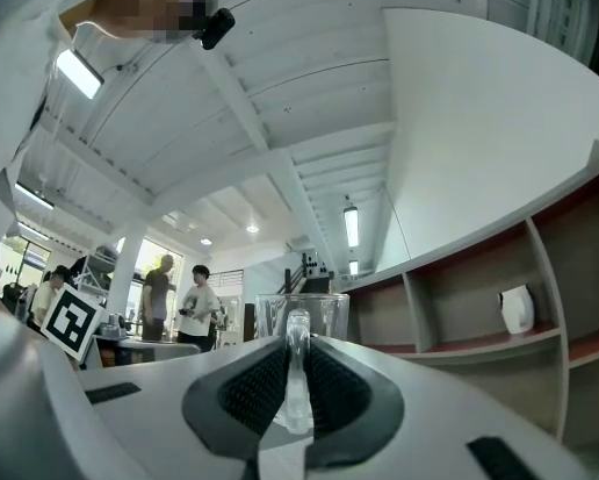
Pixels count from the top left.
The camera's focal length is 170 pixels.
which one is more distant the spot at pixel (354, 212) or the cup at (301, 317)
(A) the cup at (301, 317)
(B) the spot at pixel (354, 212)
(B) the spot at pixel (354, 212)
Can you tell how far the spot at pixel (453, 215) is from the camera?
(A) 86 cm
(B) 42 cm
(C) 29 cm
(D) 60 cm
(A) 86 cm
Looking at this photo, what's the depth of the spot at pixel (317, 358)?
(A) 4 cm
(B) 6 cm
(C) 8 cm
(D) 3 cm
(C) 8 cm
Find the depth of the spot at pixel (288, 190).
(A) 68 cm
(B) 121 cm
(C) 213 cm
(C) 213 cm
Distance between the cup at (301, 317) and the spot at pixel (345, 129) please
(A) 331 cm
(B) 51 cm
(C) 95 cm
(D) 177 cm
(D) 177 cm
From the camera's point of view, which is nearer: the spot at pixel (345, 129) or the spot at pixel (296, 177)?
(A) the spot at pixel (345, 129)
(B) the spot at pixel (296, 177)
(A) the spot at pixel (345, 129)
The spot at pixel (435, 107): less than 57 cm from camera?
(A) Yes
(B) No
(B) No
